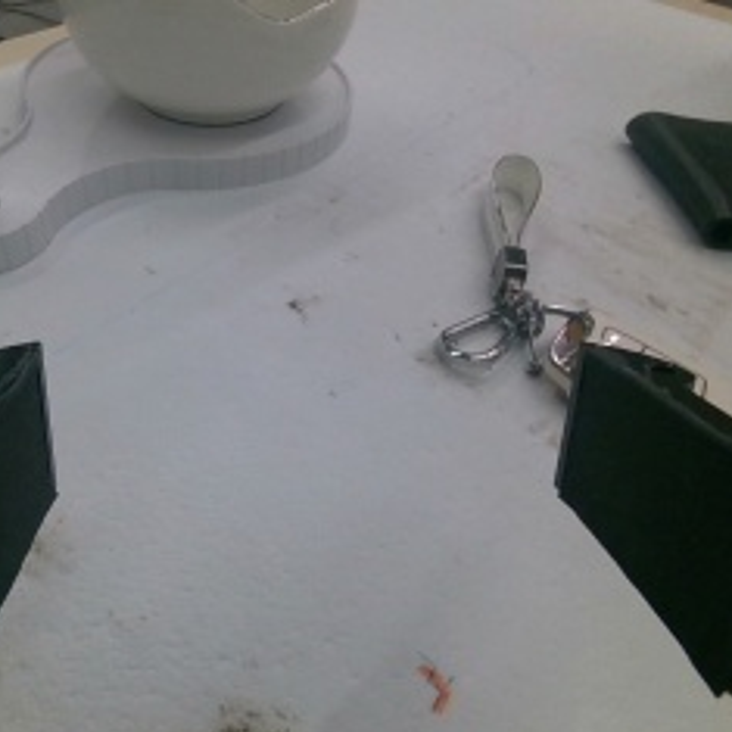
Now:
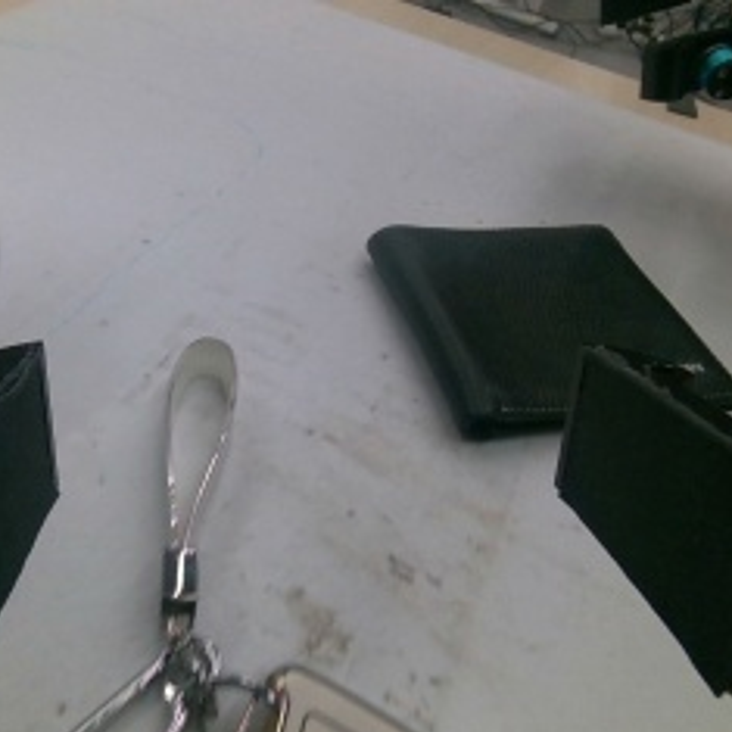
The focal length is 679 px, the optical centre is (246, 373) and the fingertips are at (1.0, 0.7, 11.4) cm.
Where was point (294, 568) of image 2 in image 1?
[579, 289]
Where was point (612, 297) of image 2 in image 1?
out of view
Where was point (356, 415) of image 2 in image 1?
[619, 223]
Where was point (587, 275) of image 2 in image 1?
out of view
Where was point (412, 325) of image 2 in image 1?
[662, 179]
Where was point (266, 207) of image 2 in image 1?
[539, 103]
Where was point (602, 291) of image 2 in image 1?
out of view
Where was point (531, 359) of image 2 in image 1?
out of view
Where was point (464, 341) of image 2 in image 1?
[711, 181]
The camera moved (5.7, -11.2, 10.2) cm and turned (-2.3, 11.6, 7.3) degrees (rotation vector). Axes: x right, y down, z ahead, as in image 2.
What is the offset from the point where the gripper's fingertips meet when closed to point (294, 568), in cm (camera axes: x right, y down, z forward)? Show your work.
Match in image 1: (579, 289)
Lens distortion: small
Corrected for the turn = (579, 289) rotated by (2.3, -11.6, -7.3) degrees = (410, 238)
Disparity in y = 238 - 568 = -330 px
Pixels from centre = 238 - 373 = -135 px
Depth = (focal length * move down - pixels from centre * move ahead) / disparity = (679 * (-11.2) - (-135) * 10.2) / (-330) = (-7604.8 - (-1377)) / (-330) = -6227.8 / (-330) = 18.9 cm
Right of the camera = (x - centre x) * depth / focal length = (294 - 246) * 18.9 / 679 = 1.3 cm
Down from the camera = (y - centre y) * depth / focal length = (568 - 373) * 18.9 / 679 = 5.4 cm
From the fingertips = (right, down, depth) - fingertips = (1.3, 5.4, 18.9) - (1.0, 0.7, 11.4) = (0.3, 4.7, 7.5) cm
Between the fingers? no
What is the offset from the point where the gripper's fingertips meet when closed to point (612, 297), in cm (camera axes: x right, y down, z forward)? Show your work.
Match in image 1: out of view, so can't triangulate
Depth ≈ 26.3 cm
Right of the camera = (x - centre x) * depth / focal length = (612 - 246) * 26.3 / 679 = 14.2 cm
Down from the camera = (y - centre y) * depth / focal length = (297 - 373) * 26.3 / 679 = -2.9 cm
From the fingertips = (right, down, depth) - fingertips = (14.2, -2.9, 26.3) - (1.0, 0.7, 11.4) = (13.2, -3.6, 14.9) cm
Between the fingers? no
